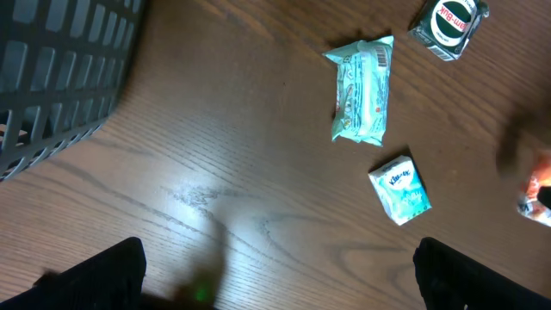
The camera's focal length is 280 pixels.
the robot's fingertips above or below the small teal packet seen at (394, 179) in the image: below
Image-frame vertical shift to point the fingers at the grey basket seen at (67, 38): up
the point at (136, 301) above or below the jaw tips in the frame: below
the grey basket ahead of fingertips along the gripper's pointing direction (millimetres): 112
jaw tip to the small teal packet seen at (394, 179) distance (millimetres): 283
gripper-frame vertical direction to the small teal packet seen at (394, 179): down
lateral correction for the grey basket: left
